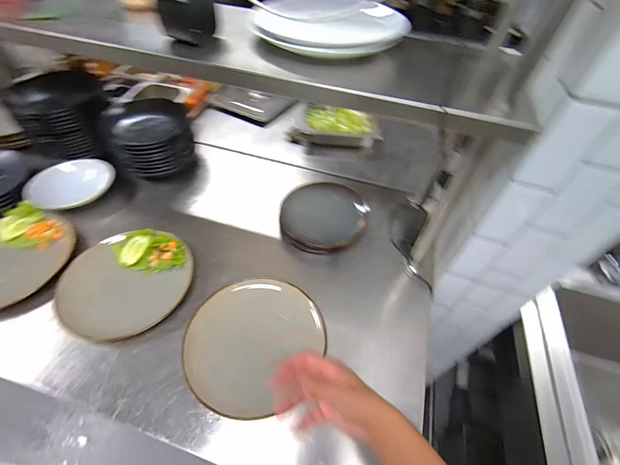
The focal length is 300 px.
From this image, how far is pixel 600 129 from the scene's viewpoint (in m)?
0.371

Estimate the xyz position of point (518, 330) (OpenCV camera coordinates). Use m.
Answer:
(0.445, 0.210, 0.641)

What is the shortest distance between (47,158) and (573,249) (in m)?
1.235

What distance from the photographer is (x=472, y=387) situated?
1.218 m

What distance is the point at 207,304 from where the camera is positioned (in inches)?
23.86

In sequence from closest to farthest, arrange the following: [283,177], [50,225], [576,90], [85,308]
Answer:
[576,90] → [85,308] → [50,225] → [283,177]

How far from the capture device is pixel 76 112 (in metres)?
0.835

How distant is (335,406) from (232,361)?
10.13 inches

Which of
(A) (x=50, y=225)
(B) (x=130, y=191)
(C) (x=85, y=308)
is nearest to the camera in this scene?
(C) (x=85, y=308)

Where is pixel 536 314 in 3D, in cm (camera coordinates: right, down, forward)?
(49.9, 18.1, 66.2)

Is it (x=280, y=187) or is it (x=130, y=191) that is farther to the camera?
(x=280, y=187)

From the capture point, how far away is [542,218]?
0.473 meters

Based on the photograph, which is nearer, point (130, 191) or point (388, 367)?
point (388, 367)

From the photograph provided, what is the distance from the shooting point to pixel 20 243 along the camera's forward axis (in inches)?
26.70

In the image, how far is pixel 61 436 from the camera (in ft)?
3.737

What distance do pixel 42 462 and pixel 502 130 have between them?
172.2 cm

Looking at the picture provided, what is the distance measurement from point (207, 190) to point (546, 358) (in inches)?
38.08

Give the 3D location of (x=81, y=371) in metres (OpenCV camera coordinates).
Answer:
(-0.415, 0.251, 0.545)

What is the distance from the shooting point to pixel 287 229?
758 millimetres

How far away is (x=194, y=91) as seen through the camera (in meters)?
1.100

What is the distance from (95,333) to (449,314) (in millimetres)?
767

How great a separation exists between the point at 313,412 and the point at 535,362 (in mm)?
480
